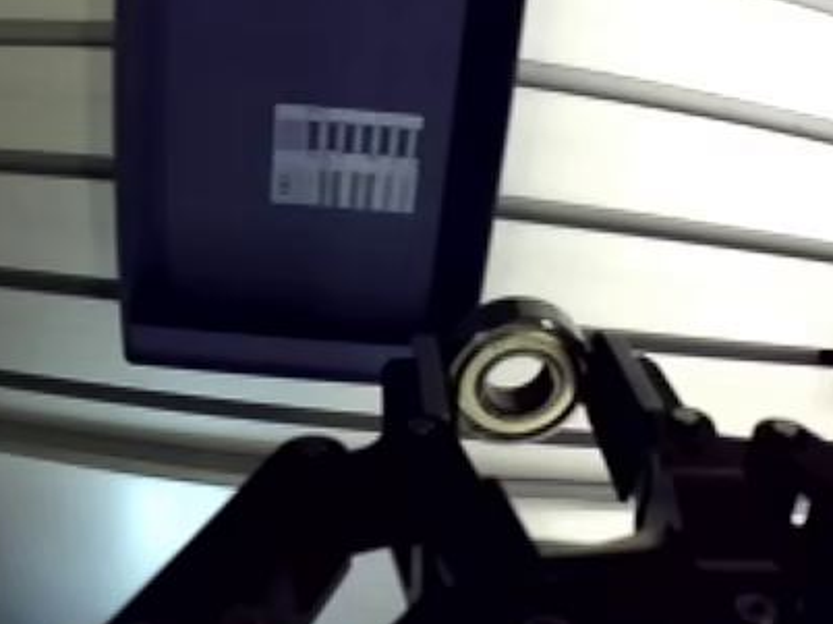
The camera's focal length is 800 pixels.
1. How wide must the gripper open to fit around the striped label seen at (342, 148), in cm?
4.9
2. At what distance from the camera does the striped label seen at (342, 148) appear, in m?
0.270
